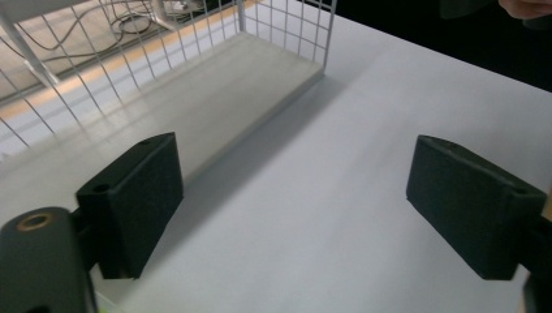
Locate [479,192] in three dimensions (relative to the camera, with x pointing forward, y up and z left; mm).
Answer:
(69, -9, -50)

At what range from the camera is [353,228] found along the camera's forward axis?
24.8 cm

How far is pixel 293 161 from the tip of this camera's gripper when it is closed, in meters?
0.183

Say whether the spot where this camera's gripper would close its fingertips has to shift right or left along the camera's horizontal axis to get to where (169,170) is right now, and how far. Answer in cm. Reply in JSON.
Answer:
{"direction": "left", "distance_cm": 4.5}

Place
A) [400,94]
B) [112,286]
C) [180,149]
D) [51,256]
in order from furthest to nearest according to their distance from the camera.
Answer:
1. [400,94]
2. [180,149]
3. [112,286]
4. [51,256]

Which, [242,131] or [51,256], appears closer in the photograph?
[51,256]

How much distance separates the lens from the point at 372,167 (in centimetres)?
29.3

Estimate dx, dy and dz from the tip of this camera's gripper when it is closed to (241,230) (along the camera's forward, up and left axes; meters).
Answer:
(0.133, -0.061, 0.040)

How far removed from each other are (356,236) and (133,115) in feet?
0.864

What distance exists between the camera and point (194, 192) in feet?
0.878

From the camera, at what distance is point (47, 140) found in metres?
0.286

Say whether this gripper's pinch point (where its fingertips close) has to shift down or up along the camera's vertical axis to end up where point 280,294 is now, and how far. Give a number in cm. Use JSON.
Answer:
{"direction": "down", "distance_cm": 10.1}

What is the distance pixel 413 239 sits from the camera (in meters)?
0.243

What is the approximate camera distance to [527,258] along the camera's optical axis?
0.209 ft

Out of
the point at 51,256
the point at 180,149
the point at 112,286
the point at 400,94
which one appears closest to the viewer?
the point at 51,256

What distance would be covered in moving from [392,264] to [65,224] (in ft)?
0.756

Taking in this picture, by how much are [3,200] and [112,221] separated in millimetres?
263

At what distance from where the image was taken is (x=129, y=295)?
208 mm

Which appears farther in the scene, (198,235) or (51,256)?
(198,235)

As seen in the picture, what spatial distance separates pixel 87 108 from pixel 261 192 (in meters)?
0.230

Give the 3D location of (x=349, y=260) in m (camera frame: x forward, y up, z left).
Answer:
(0.230, -0.084, -0.060)

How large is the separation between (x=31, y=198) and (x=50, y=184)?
0.055ft

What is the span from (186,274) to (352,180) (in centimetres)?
17.1

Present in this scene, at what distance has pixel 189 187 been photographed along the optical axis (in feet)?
0.888

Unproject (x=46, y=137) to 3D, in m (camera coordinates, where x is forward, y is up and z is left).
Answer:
(0.289, 0.020, 0.237)

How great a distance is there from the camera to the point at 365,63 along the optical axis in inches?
16.36

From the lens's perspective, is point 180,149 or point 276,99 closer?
point 180,149
